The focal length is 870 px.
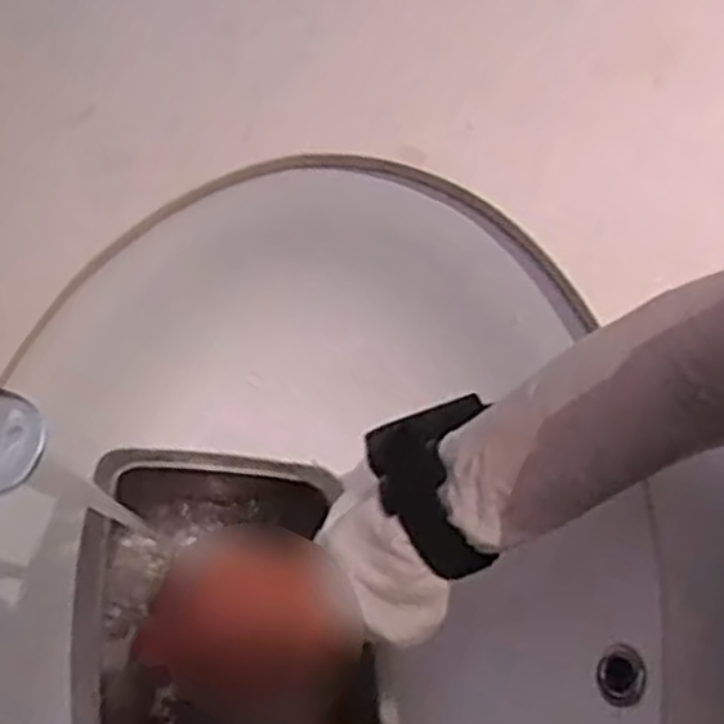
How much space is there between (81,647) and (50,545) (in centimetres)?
12.8

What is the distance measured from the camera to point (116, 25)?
0.566 metres

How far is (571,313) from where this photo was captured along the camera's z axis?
0.549 meters

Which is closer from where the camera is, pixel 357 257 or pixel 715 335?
pixel 715 335

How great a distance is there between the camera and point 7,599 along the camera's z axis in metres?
0.539

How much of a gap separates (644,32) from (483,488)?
15.40 inches

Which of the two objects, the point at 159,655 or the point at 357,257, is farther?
the point at 357,257

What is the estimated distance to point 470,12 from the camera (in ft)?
1.999

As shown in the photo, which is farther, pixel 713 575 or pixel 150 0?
pixel 150 0

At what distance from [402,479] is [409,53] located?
34.1 centimetres

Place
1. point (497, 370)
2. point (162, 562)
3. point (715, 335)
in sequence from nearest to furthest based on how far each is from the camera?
point (715, 335), point (162, 562), point (497, 370)

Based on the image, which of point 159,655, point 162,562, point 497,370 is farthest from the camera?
point 497,370

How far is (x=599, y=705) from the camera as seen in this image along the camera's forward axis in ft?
1.638

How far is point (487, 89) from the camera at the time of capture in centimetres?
62.0

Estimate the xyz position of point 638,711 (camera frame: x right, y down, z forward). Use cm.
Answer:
(14.7, 18.3, 49.2)

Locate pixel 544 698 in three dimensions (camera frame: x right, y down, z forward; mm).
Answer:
(100, 181, 506)

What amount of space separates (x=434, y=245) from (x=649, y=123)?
198 millimetres

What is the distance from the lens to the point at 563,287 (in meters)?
0.536

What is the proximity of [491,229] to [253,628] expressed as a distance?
273mm

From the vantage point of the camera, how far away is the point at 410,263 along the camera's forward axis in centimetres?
56.9

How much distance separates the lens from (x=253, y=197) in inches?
21.53

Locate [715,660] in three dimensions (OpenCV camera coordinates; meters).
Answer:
(0.185, 0.154, 0.483)
